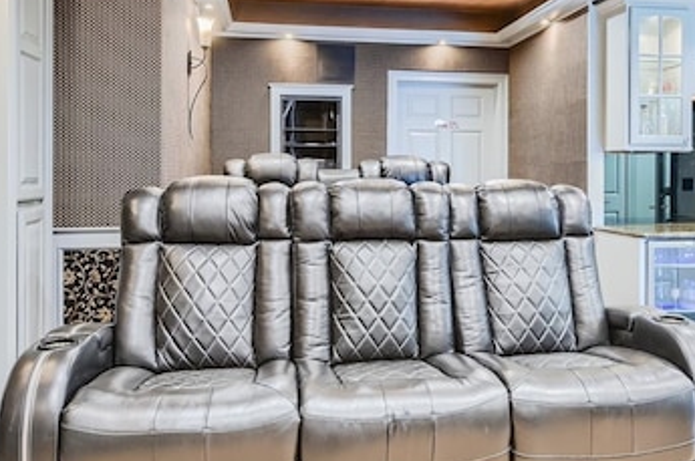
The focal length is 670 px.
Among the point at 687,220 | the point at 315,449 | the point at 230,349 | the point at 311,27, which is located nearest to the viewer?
the point at 315,449

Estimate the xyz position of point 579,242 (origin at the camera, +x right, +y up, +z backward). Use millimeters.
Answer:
(1033, -53, -2933)

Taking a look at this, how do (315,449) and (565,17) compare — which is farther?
(565,17)

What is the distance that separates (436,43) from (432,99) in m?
0.58

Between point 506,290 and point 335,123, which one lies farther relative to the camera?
point 335,123

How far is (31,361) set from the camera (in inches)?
85.3

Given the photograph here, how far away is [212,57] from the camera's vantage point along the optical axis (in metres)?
6.53

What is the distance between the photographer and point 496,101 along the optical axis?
6.79 metres

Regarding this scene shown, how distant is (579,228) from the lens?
294 centimetres

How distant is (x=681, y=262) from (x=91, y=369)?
3.50 metres

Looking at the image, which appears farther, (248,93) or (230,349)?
(248,93)

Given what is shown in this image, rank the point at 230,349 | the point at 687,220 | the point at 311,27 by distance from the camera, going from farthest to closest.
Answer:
the point at 311,27
the point at 687,220
the point at 230,349

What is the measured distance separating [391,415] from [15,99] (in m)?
2.10

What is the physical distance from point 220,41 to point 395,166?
3.02 m

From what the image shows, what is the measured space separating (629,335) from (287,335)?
1388 millimetres

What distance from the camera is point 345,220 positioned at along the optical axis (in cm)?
279

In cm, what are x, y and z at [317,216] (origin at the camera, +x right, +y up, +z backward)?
(-12, 6, -278)

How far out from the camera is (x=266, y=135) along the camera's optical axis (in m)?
6.64

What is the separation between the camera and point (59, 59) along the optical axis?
11.5 ft

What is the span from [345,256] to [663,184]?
3167 mm

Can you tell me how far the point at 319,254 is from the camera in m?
2.78

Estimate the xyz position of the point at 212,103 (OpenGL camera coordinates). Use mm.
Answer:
(-1294, 1240, -6574)

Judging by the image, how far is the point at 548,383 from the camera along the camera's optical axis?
2252 mm
